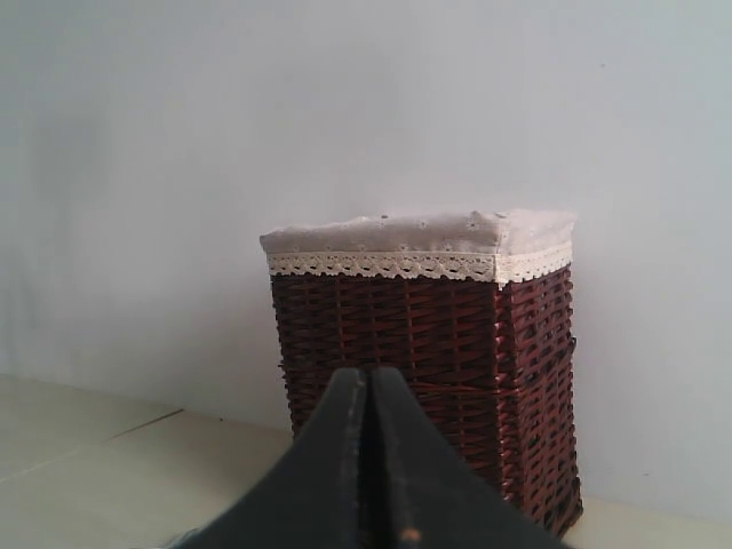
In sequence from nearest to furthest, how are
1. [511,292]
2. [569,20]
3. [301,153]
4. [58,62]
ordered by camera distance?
[511,292] → [569,20] → [301,153] → [58,62]

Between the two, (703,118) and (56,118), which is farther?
(56,118)

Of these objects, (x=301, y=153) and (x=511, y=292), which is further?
(x=301, y=153)

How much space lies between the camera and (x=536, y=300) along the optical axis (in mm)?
547

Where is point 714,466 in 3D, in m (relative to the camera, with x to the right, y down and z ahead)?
(0.387, 0.236, 0.629)

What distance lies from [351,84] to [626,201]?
401mm

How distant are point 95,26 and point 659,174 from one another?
1.057 meters

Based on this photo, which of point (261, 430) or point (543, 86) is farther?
point (261, 430)

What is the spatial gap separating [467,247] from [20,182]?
1274 mm

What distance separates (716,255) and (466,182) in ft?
0.950

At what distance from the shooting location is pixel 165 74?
1032 mm

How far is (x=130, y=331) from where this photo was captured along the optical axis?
1.213 m

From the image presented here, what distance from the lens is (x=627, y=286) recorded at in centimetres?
64.7

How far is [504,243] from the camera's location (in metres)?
0.485

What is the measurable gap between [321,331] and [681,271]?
15.51 inches

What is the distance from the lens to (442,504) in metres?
0.069

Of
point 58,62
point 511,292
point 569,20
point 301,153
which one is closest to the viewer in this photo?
point 511,292

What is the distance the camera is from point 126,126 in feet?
3.654

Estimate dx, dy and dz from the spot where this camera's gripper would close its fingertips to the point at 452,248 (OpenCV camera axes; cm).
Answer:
(8.0, -3.5, 38.6)

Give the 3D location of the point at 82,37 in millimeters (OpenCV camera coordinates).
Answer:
(-569, -436, 1151)

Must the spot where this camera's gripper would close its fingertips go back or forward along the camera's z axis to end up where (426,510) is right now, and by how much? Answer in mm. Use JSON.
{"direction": "back", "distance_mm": 52}

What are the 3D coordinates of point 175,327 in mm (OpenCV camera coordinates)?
(-376, 150, 1128)

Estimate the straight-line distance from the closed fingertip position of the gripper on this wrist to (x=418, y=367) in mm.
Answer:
442

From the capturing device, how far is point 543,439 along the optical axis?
0.568 metres

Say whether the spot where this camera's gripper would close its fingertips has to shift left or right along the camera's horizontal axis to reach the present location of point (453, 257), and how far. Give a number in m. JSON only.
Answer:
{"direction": "right", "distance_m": 0.081}

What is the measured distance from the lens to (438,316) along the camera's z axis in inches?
20.90

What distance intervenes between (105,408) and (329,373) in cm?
81.0
